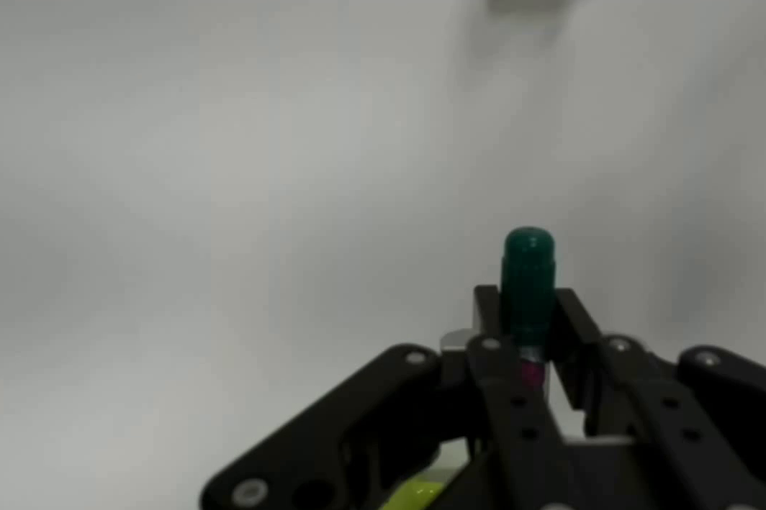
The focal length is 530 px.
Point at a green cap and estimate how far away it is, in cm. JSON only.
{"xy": [527, 274], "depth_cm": 16.2}
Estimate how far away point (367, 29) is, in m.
0.24
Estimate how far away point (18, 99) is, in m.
0.27
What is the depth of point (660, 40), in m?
0.22
